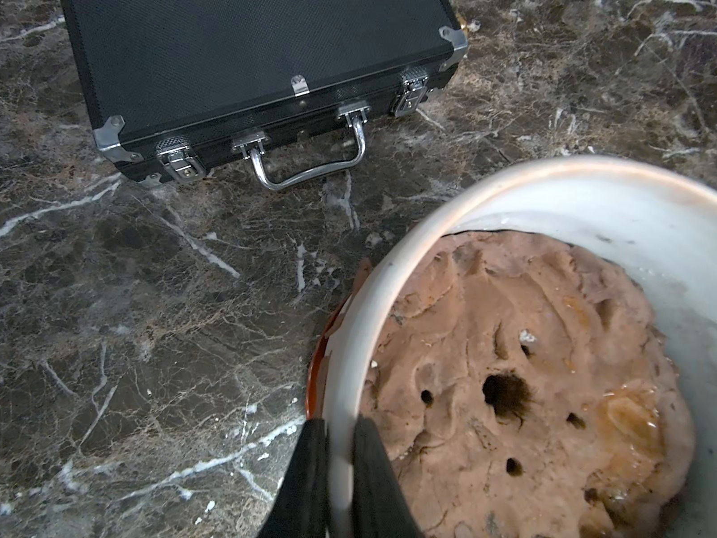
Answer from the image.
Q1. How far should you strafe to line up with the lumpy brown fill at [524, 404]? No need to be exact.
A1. 0.08 m right

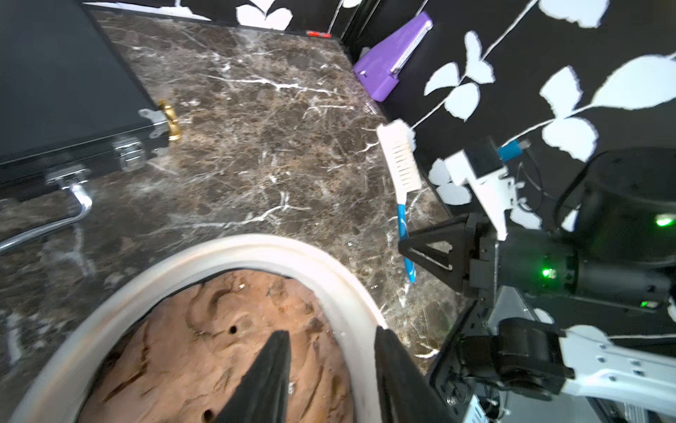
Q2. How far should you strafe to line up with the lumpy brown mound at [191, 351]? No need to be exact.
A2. 0.10 m left

